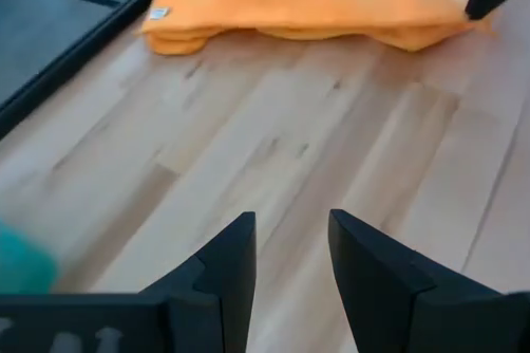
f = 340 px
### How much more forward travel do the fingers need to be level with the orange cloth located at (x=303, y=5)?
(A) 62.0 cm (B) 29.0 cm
(B)

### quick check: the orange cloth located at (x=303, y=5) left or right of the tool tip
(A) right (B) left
(A)

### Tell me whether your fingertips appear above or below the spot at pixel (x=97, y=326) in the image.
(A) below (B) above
(B)

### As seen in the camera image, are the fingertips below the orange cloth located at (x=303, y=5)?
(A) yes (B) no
(A)

